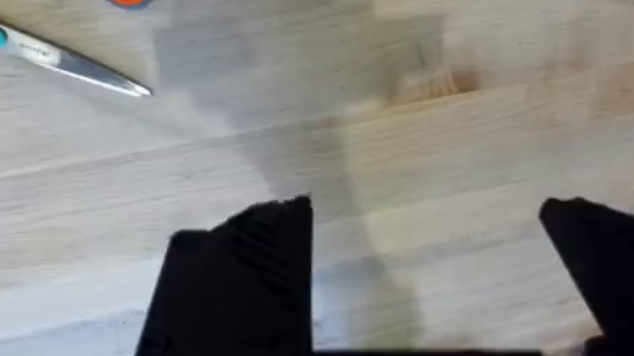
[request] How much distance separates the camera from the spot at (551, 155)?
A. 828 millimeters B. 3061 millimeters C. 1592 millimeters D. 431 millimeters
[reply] D. 431 millimeters
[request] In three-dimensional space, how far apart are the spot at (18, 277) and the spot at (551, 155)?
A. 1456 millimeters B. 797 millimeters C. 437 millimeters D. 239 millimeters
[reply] C. 437 millimeters
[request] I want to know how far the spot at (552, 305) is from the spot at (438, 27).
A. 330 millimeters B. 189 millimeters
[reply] A. 330 millimeters
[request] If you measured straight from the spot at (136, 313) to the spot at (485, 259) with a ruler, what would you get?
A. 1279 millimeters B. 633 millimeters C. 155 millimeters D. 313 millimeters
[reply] D. 313 millimeters
